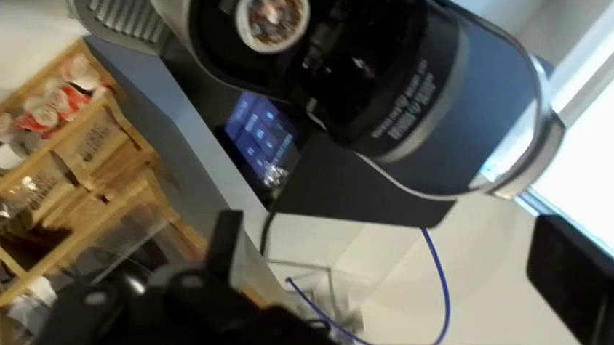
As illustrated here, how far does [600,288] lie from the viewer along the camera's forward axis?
0.423 feet

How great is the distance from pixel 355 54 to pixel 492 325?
0.72 meters

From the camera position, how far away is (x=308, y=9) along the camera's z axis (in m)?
0.36

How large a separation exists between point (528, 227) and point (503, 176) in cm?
62.0

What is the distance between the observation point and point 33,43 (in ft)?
1.87

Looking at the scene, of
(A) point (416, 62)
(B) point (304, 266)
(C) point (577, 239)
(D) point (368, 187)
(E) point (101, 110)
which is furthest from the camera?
(B) point (304, 266)

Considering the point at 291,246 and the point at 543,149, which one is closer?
the point at 543,149

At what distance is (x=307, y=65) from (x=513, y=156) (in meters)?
0.15

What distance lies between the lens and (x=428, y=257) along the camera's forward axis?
995 mm

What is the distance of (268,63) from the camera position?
38.5 cm

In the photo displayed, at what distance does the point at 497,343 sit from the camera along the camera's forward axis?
90.8cm

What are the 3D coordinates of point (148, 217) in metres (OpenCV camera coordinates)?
(-0.117, 0.033, 0.389)

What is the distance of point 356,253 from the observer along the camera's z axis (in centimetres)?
103.2

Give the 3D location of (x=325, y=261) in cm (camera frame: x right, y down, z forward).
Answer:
(3.5, 17.2, 102.9)

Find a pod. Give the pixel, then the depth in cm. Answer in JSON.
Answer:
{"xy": [272, 14], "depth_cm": 34.6}

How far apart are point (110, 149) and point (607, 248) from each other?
2.545 feet

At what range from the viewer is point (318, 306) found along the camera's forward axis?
103.9 centimetres

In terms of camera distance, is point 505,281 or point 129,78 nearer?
point 129,78
